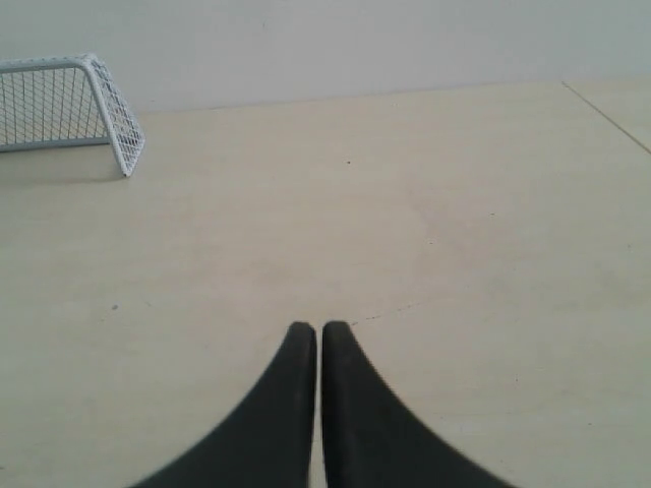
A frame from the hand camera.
(1) What distance is the spot at x=229, y=75 from the camera at?
Solution: 64.4 centimeters
(2) What is the distance between the camera and the spot at x=141, y=271?
Solution: 40.6 centimeters
(3) Taking depth into account, what's the distance between the spot at x=456, y=111 and the spot at x=445, y=281?
Solution: 31.1 centimeters
(4) Tell me how far it is between the spot at x=451, y=435 and the spot at x=362, y=50.
Solution: 49.2 centimeters
(5) From the camera's point of view, is the spot at x=445, y=281 or the spot at x=362, y=50 farther away?
Solution: the spot at x=362, y=50
